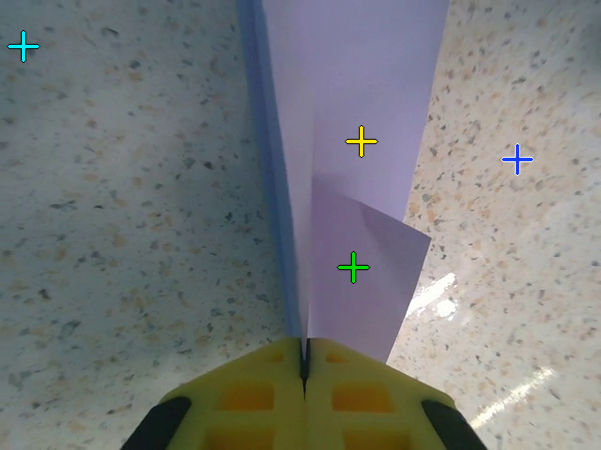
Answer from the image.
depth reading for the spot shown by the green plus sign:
4.8in
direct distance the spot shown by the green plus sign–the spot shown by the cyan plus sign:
4.5in
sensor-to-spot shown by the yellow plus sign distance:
4.7in
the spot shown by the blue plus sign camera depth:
5.1in
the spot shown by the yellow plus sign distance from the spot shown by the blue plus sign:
2.4in
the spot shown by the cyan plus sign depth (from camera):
3.9in
